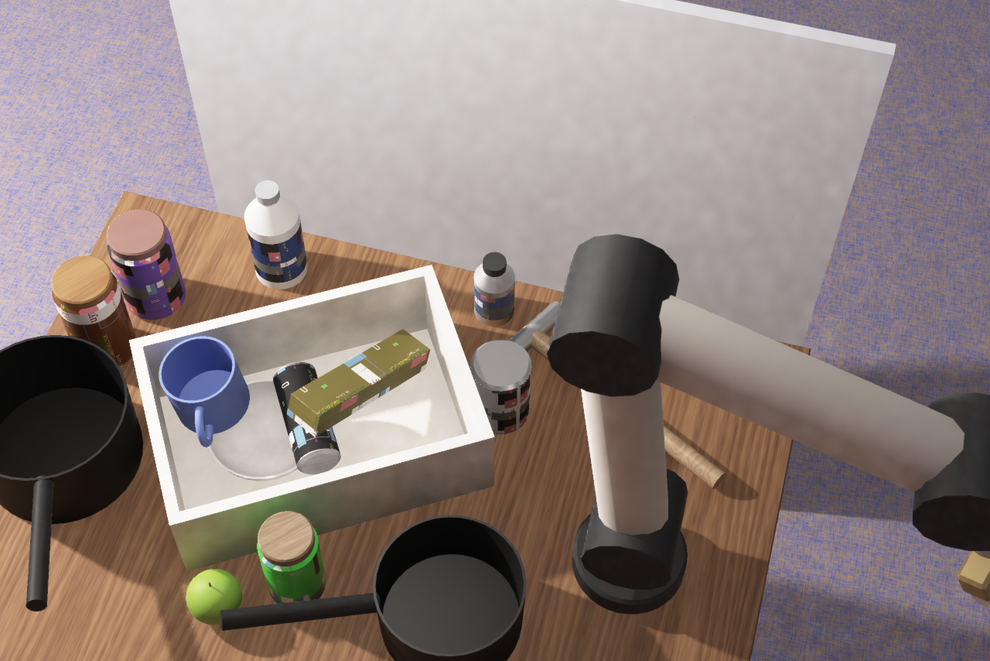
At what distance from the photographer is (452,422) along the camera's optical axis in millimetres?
1887

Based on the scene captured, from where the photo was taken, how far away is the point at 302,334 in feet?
6.207

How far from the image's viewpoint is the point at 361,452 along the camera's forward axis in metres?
1.863

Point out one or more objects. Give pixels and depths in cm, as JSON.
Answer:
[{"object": "pot", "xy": [428, 594], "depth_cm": 175.5}, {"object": "mug", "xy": [201, 380], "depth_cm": 185.9}]

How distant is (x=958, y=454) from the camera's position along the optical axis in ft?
4.470

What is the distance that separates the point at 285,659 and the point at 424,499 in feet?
0.821

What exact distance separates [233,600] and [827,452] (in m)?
0.710

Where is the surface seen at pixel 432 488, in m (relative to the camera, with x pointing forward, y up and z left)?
(1.795, -0.188, 0.074)

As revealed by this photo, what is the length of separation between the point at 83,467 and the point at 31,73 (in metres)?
1.965

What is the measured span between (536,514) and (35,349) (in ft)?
2.110

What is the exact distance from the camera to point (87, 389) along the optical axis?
1.911 m

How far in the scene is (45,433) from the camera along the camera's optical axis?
187.5 cm

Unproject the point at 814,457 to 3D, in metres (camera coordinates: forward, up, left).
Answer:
(2.894, -0.243, -0.615)

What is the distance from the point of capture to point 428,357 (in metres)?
1.942

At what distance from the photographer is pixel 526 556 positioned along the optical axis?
5.868 ft

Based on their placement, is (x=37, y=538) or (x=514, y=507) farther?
(x=514, y=507)

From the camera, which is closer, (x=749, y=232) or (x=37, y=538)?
(x=37, y=538)

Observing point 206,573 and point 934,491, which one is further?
point 206,573
